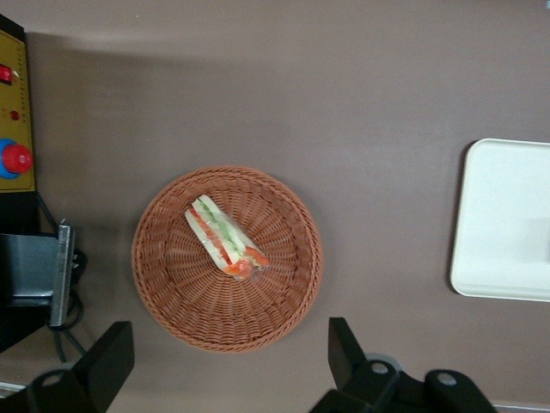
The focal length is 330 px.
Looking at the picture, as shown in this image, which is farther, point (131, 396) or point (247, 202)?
point (131, 396)

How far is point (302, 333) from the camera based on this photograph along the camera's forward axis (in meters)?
0.578

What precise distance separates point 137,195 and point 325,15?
423 mm

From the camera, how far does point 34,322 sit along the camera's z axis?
1.709 ft

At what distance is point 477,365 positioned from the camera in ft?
1.914

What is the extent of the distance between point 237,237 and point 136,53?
0.348 m

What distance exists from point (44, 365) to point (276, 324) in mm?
420

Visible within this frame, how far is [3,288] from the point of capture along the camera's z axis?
505mm

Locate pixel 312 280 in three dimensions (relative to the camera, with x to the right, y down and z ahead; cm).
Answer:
(5.4, 10.8, 51.5)

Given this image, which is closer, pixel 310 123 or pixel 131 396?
pixel 310 123

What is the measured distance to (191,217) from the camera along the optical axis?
0.506 m

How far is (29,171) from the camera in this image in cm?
52.6

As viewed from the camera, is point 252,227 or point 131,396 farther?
point 131,396

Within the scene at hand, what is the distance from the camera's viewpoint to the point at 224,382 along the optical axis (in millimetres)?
586

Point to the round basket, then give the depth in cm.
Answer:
[163, 283], 54.6 cm

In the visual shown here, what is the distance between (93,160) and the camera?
549 mm

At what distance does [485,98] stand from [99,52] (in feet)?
2.077

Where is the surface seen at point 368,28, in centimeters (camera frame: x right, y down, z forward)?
(14.6, -29.3, 53.3)
